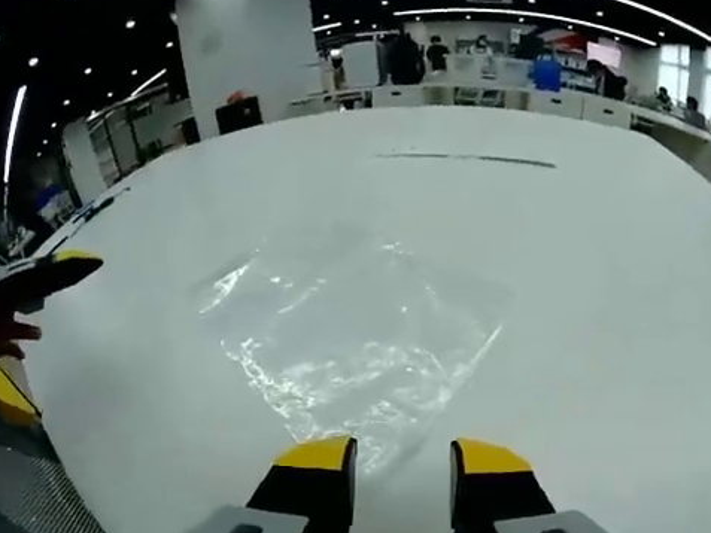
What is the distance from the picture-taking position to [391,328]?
0.203 metres

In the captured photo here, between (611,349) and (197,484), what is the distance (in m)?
0.267

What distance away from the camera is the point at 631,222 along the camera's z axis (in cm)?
25.8

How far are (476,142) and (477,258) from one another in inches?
15.51

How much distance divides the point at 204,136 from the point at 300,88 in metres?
0.927

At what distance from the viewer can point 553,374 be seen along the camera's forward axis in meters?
0.148

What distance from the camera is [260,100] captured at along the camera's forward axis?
2.202 m

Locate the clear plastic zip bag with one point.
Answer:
(346,331)

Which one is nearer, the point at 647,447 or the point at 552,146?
the point at 647,447

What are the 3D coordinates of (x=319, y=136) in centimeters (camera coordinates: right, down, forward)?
(-10.0, -33.5, 76.1)

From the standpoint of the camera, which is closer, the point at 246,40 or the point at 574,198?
the point at 574,198

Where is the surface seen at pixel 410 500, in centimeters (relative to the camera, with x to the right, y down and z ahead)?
(2.1, 10.7, 11.3)

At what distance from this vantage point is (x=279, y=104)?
2.276 meters

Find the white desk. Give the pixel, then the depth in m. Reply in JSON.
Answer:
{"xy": [638, 294], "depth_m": 0.176}

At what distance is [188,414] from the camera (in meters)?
0.169

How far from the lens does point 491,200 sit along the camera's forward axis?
1.092 ft

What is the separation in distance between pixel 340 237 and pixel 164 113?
533.6 centimetres

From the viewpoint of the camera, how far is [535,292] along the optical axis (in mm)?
204

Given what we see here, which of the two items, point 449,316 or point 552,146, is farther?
point 552,146
